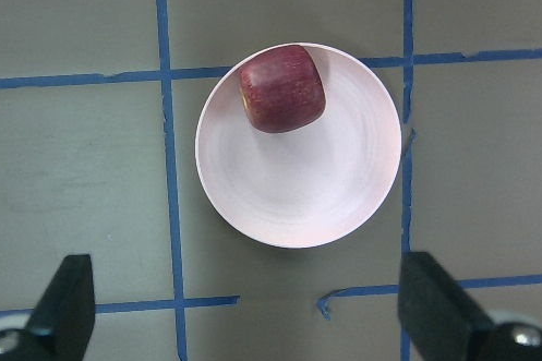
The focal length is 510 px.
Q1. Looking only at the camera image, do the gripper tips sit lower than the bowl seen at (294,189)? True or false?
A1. True.

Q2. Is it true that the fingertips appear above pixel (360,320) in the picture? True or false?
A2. True.

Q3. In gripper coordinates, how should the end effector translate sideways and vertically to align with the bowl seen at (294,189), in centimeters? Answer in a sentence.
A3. You'd move 6.8 cm right and 8.0 cm down.

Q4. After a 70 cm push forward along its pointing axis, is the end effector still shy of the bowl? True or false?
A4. False.

